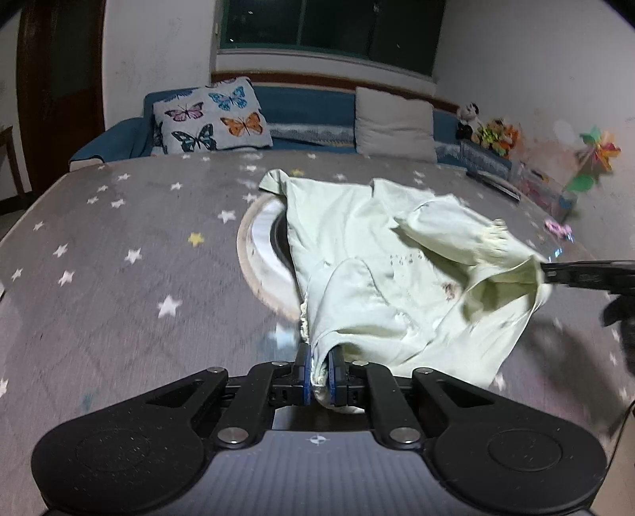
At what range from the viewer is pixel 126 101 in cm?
140.5

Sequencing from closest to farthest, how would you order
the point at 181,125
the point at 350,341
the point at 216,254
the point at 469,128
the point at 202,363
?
1. the point at 350,341
2. the point at 202,363
3. the point at 216,254
4. the point at 181,125
5. the point at 469,128

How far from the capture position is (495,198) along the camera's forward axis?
1.963 feet

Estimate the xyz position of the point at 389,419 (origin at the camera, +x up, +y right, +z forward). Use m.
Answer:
(-0.035, 0.017, 0.065)

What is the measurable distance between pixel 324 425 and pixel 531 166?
6.844 ft

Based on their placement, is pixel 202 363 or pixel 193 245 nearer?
pixel 202 363

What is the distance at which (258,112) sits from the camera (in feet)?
4.874

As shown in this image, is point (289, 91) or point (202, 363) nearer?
point (202, 363)

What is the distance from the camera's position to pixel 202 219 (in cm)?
35.5

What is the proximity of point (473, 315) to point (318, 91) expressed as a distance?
6.156ft

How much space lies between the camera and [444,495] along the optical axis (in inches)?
1.51

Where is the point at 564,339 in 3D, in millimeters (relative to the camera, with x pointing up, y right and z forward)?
(-81, 310, 267)

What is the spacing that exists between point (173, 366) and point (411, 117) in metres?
2.054

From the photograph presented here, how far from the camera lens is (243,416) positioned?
6.6cm

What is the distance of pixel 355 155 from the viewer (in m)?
0.635

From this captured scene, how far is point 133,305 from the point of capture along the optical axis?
0.763 ft

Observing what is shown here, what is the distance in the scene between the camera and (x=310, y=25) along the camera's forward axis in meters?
1.890

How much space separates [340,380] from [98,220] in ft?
1.359

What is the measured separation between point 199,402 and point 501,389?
0.826ft

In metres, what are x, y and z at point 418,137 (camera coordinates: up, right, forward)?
(0.953, 0.681, 1.777)

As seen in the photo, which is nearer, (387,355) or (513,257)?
(387,355)

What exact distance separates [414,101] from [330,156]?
159.2 cm

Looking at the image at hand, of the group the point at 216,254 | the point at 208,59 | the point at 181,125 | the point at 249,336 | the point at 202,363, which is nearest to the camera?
the point at 202,363
